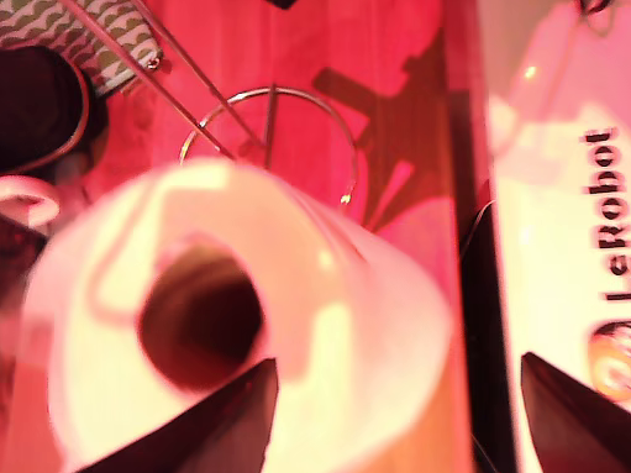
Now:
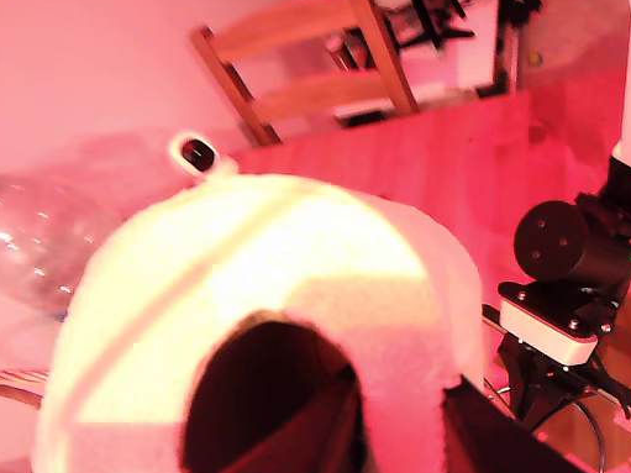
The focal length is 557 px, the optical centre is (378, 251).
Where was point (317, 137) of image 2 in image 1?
out of view
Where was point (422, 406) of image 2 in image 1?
moved
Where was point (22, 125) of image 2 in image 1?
out of view
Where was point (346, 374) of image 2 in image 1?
on the gripper
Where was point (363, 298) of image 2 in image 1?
moved
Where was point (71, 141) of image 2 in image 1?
out of view
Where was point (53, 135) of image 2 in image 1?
out of view
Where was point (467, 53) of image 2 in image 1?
out of view
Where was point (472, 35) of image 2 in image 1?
out of view
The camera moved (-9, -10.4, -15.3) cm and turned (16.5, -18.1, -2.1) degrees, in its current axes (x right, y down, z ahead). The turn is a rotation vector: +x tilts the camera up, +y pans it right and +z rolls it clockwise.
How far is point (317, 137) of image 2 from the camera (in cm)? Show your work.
Match in image 1: out of view, so can't triangulate
Depth ≈ 92.8 cm
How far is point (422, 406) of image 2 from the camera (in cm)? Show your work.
Match in image 1: it moved, so can't triangulate
Depth ≈ 10.3 cm
